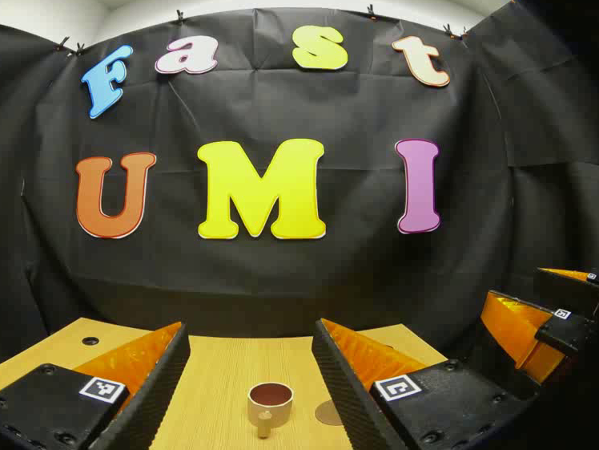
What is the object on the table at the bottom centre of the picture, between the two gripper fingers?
A mug
From the camera's point of view, how much farther is point column 440, row 156 than the cup at column 270, row 403? (Unit: centimeters) No need to be exact.
Compared with the cup at column 270, row 403, point column 440, row 156 is farther from the lens by 44 centimeters.
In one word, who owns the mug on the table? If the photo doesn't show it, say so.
Unknown
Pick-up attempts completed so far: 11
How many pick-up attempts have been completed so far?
11 attempts
How far into the scene is point column 76, row 89, counting from the camera? (Unit: centimeters) No need to be exact.
In camera coordinates, point column 76, row 89 has a depth of 57 centimeters.
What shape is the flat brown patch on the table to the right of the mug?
It is round.
